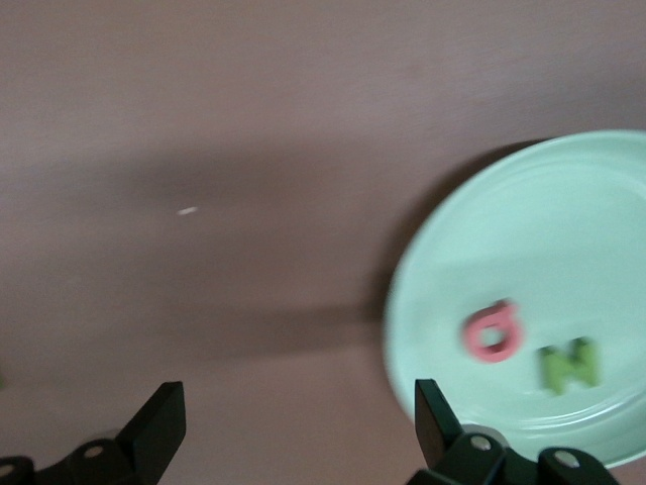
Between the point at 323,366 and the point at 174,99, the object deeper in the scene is the point at 323,366.
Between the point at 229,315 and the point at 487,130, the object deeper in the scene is the point at 229,315.
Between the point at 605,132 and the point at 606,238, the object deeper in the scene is the point at 606,238.
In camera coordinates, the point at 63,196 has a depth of 21 centimetres.
